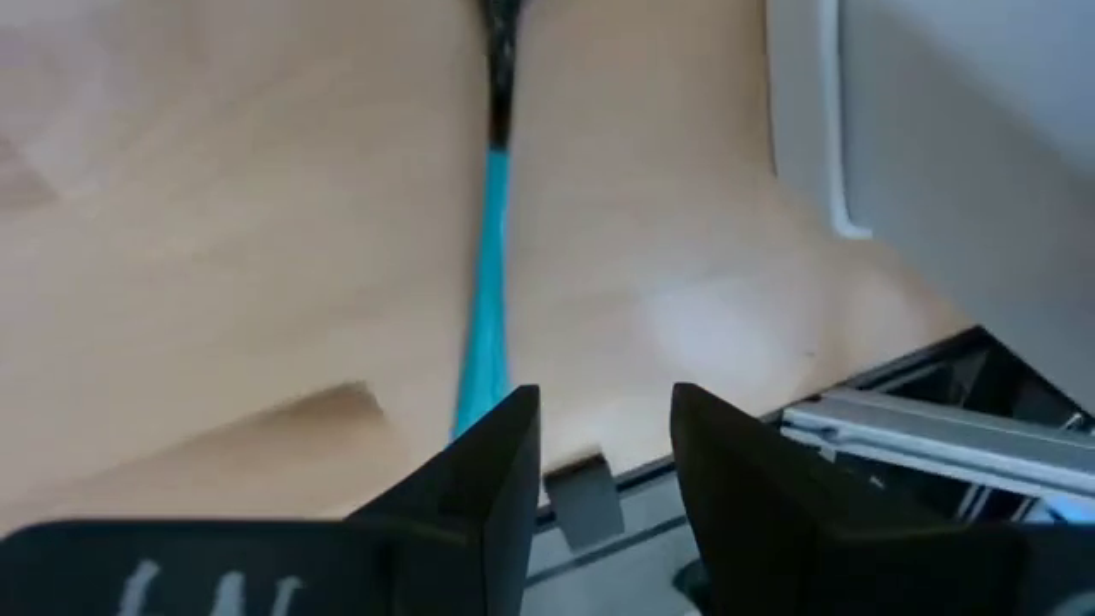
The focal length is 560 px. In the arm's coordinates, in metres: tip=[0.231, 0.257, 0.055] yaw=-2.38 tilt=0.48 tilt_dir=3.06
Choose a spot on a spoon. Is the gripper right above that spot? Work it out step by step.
Spoon: at (485, 272)
Spot straight below the gripper: (522, 254)
Gap right in the image ~ -0.011 m
Gap up in the image ~ -0.002 m
Image right, in the arm's axes = (cos(yaw), sin(yaw)) = (cos(-2.38), sin(-2.38)) = (-0.724, -0.690)
Image up, in the arm's axes = (-sin(yaw), cos(yaw)) = (0.690, -0.724)
Move = gap right * image right + gap up * image up = -0.011 * (-0.724, -0.690) + (-0.002) * (0.690, -0.724) = (0.007, 0.009) m
New position = tip + move = (0.231, 0.257) + (0.007, 0.009) = (0.238, 0.266) m
Length of the move = sqrt(0.007**2 + 0.009**2) = 0.011 m
Lined up (within 0.02 m)? 0.011 < 0.02, so yes
